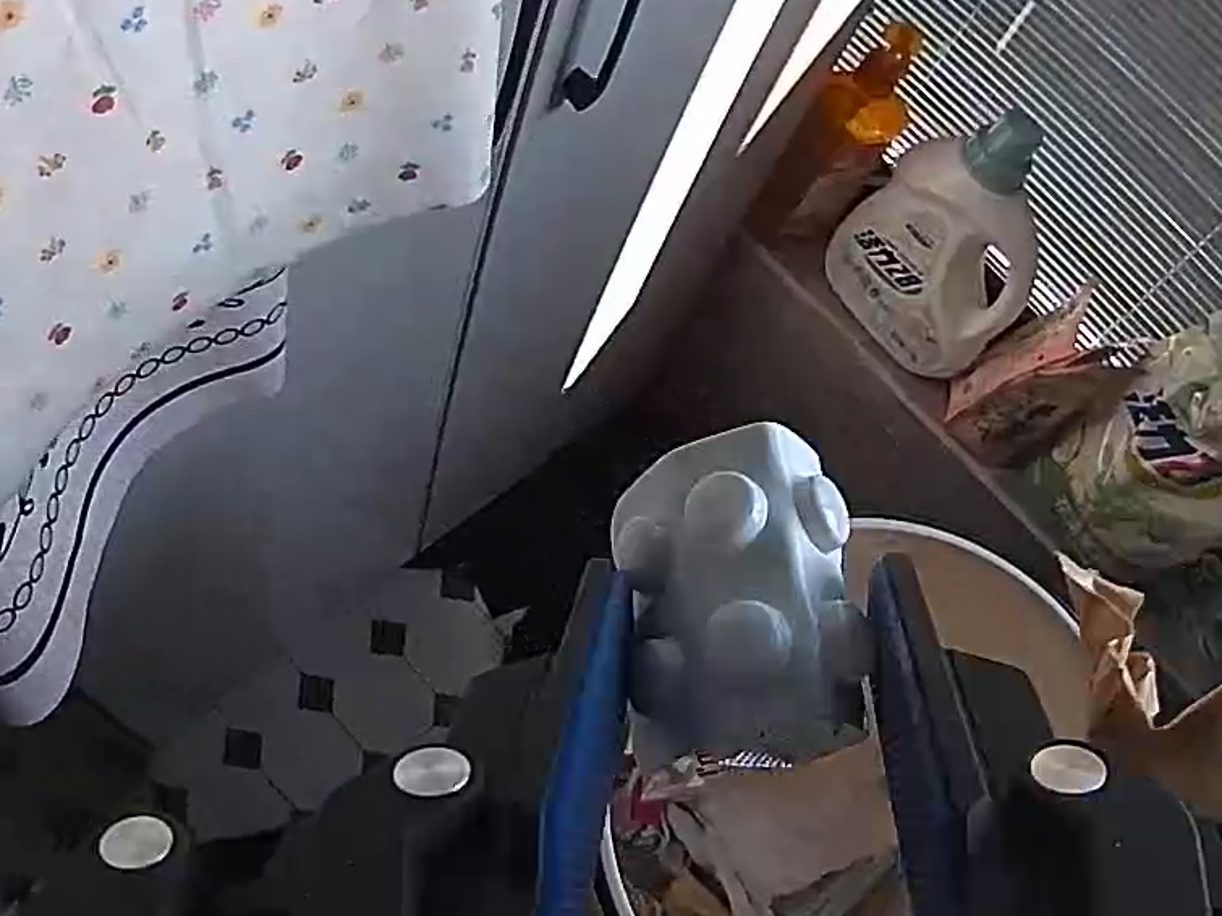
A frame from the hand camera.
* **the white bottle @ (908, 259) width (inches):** 5.9
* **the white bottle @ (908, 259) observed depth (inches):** 32.2
